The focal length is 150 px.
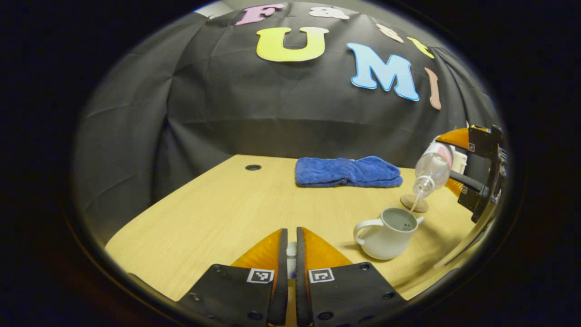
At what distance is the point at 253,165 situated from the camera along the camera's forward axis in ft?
1.818

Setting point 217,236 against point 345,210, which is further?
point 345,210

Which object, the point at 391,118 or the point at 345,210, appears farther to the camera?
the point at 391,118

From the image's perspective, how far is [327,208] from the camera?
296 mm

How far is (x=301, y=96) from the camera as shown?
0.519m

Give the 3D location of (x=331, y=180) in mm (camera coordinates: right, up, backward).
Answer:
(110, -41, -389)

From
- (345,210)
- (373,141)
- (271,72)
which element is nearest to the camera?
(345,210)

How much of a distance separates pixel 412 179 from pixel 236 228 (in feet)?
2.152

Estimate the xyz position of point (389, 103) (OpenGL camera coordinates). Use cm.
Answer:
(44.6, 33.1, -48.5)

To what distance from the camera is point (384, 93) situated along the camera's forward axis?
0.469 m

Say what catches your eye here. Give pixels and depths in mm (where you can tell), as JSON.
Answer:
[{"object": "round cork coaster", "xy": [408, 202], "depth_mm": 284}, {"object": "bottle", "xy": [430, 170]}, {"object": "folded blue towel", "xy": [347, 171], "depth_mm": 410}, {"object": "white teapot lid", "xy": [290, 252]}]

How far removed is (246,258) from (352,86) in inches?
26.60

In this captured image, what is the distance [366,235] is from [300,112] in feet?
1.737

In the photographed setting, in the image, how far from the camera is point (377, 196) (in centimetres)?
33.9

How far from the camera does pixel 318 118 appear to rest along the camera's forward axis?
55.0cm

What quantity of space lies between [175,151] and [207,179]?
15.61 inches

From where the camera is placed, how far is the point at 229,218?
244mm

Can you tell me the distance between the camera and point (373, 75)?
442 millimetres
